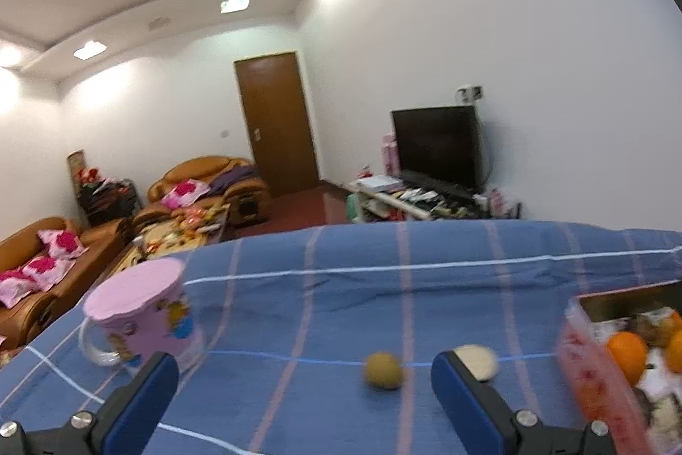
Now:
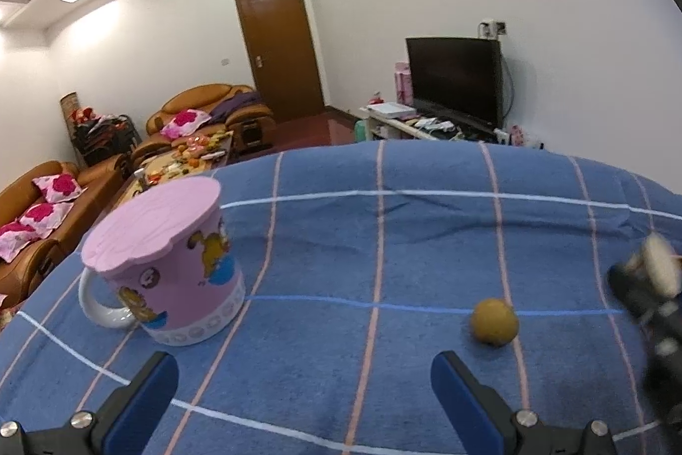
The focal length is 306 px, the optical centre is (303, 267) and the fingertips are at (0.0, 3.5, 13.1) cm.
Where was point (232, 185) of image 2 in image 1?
[197, 265]
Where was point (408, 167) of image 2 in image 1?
[335, 249]
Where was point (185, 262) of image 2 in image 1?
[154, 319]
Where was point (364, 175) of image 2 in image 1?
[298, 258]
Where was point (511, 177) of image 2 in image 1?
[423, 250]
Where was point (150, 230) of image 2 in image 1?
[131, 295]
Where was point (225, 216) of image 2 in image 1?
[188, 290]
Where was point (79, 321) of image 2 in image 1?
[76, 360]
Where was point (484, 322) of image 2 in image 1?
[372, 372]
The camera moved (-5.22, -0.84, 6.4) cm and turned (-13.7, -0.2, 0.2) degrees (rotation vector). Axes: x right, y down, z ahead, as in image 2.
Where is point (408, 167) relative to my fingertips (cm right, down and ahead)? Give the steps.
Match in image 1: (335, 249)
Lens distortion: too large to triangulate
Estimated depth ≈ 22.0 cm
Right of the camera ≈ 8.2 cm
Down from the camera ≈ -7.9 cm
Offset = (right, down, depth) - fingertips = (8.2, -7.9, 22.0) - (0.0, 3.5, 13.1) = (8.2, -11.4, 8.9) cm
Between the fingers? no
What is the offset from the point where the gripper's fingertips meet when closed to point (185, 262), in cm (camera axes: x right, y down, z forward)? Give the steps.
Match in image 1: (154, 319)
Lens distortion: too large to triangulate
Estimated depth ≈ 16.0 cm
Right of the camera ≈ -6.5 cm
Down from the camera ≈ -0.3 cm
Offset = (right, down, depth) - fingertips = (-6.5, -0.3, 16.0) - (0.0, 3.5, 13.1) = (-6.5, -3.8, 2.9) cm
Between the fingers? no
